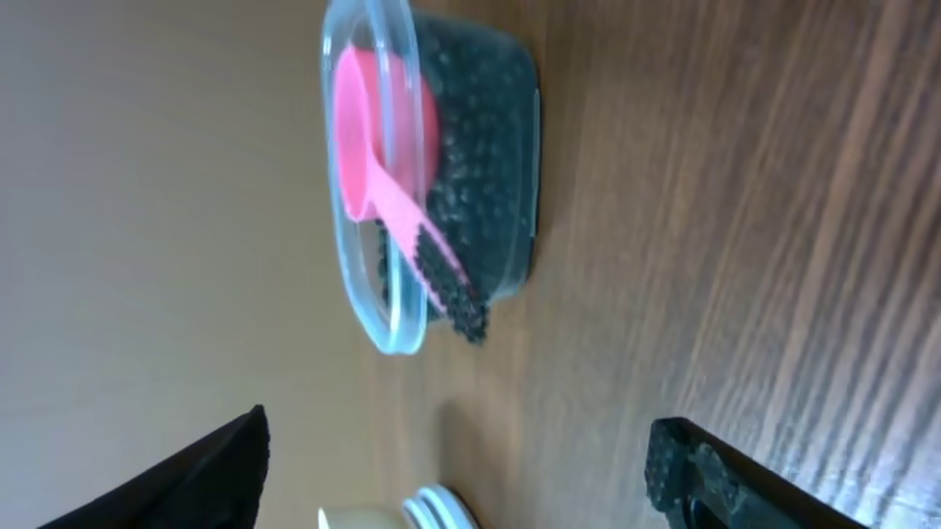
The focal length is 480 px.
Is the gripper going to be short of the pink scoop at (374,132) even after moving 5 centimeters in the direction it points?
yes

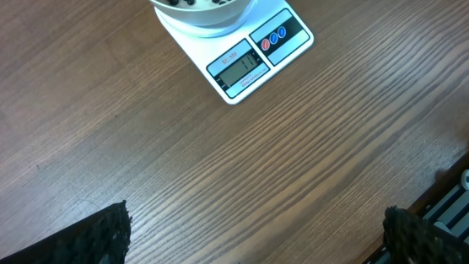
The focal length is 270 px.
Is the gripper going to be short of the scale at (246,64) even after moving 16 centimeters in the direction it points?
yes

